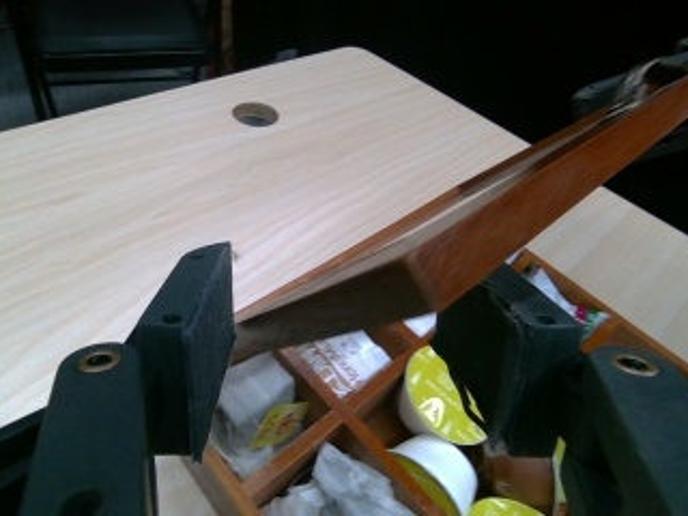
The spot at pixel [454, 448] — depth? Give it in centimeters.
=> Roughly 23.6 cm
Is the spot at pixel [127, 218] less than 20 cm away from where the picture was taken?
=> No
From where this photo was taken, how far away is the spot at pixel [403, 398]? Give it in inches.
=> Roughly 9.8 in
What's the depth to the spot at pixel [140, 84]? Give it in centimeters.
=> Roughly 152.4 cm
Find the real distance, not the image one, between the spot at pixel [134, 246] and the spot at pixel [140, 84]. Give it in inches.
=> Roughly 56.2 in
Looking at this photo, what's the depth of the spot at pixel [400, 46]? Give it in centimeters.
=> Roughly 94.8 cm
